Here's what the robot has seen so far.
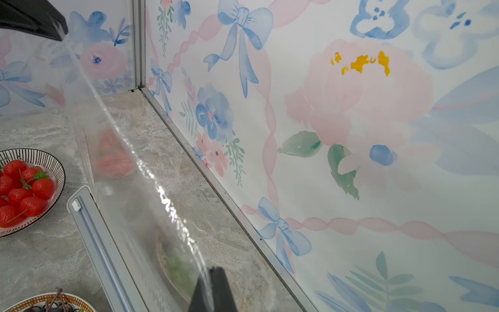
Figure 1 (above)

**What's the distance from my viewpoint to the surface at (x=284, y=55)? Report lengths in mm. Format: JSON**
{"value_mm": 382}

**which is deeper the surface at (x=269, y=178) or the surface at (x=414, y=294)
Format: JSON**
{"value": "surface at (x=269, y=178)"}

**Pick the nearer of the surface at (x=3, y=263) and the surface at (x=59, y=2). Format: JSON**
{"value": "surface at (x=3, y=263)"}

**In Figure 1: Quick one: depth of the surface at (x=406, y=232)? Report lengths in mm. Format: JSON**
{"value_mm": 347}

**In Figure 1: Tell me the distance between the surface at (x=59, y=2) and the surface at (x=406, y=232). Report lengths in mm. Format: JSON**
{"value_mm": 867}

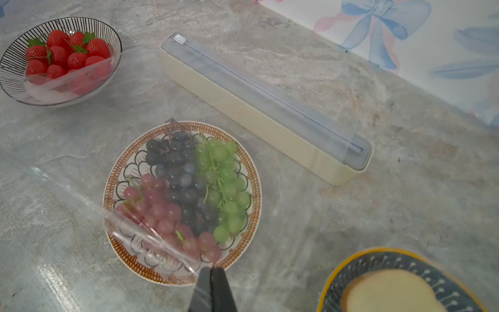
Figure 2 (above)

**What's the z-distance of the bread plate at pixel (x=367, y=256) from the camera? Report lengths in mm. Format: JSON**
{"value_mm": 287}

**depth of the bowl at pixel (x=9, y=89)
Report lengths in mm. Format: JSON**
{"value_mm": 291}

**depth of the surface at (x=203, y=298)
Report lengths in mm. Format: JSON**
{"value_mm": 73}

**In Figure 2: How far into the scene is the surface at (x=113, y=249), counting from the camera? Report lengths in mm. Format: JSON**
{"value_mm": 244}

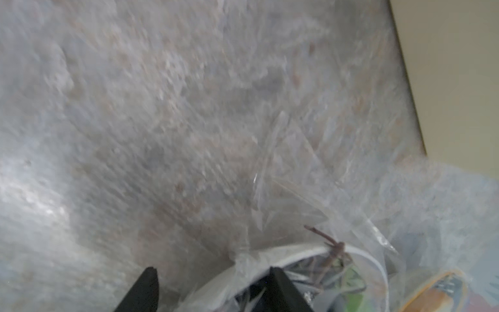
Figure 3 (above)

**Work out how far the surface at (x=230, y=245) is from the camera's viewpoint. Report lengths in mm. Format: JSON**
{"value_mm": 144}

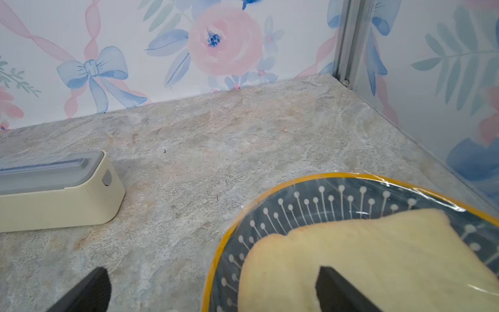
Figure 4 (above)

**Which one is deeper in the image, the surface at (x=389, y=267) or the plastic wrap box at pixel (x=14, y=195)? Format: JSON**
{"value": "plastic wrap box at pixel (x=14, y=195)"}

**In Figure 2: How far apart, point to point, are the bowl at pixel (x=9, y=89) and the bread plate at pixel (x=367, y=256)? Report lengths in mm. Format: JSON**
{"value_mm": 560}

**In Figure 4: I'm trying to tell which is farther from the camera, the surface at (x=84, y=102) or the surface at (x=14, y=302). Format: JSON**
{"value": "surface at (x=84, y=102)"}

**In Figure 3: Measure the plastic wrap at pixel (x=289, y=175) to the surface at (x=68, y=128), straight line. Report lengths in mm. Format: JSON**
{"value_mm": 125}

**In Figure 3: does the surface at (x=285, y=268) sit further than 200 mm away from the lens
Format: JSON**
{"value": false}

